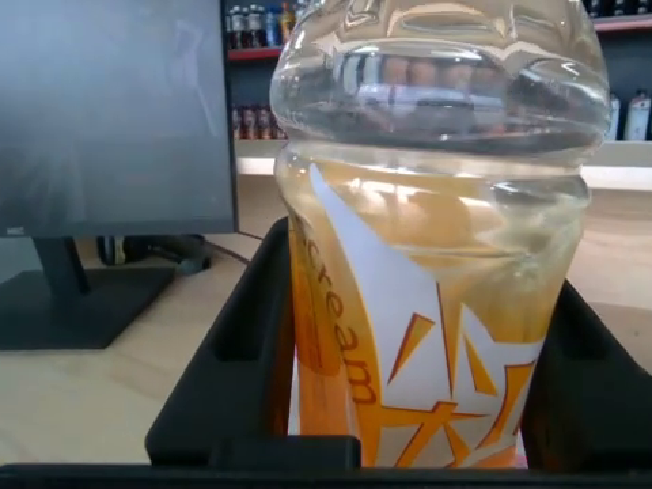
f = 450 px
Please tell me the depth of the bottle at (436,245) as seen from the camera.
Around 71 millimetres

Could you estimate how far the point at (381,409) is from the camera?
Around 82 millimetres

I want to know how far the point at (463,382) is from the camera.
Around 78 millimetres

Of the point at (166,190) and the point at (249,334), which one is farther from the camera?
The point at (166,190)

quick q: the point at (649,19) under 2000 millimetres from the cam?
Yes

More than 43 millimetres between the camera and the point at (417,439)?
Yes

Give the depth of the point at (428,207) relative to the camera.
Around 70 millimetres

Now find how far the point at (649,19) is from the bottle at (436,245).
Around 1768 millimetres

